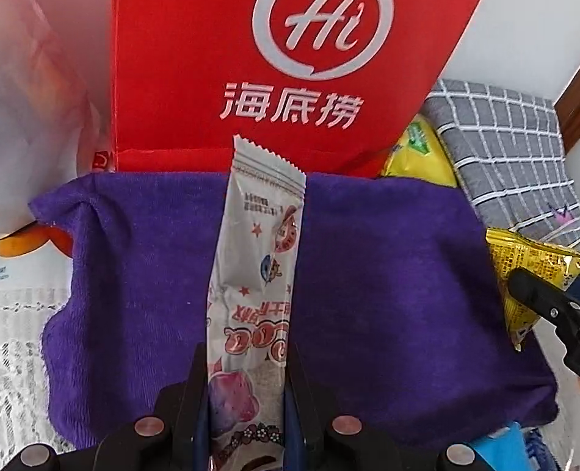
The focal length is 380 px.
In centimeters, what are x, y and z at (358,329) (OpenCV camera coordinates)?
(4.8, 6.4, 25.1)

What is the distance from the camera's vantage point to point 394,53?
8.59 inches

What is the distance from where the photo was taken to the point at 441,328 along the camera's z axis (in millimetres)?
275

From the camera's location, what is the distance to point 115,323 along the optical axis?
7.56 inches

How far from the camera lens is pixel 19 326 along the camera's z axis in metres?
0.174

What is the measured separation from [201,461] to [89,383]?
0.109m

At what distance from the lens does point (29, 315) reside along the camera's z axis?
18.0 cm

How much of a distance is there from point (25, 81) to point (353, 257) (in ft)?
0.822

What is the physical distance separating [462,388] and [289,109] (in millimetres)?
235

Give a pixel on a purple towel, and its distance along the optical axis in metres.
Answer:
(374,293), 0.273 metres

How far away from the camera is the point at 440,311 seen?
0.285 meters

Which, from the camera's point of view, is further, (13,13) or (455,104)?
(455,104)

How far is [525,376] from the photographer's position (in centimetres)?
25.0

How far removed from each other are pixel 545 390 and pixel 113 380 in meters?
0.309

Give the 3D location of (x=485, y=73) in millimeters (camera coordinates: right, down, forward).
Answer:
(261, -214, 415)

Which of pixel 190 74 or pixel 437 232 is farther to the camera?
pixel 437 232

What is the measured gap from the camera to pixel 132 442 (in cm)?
6.2
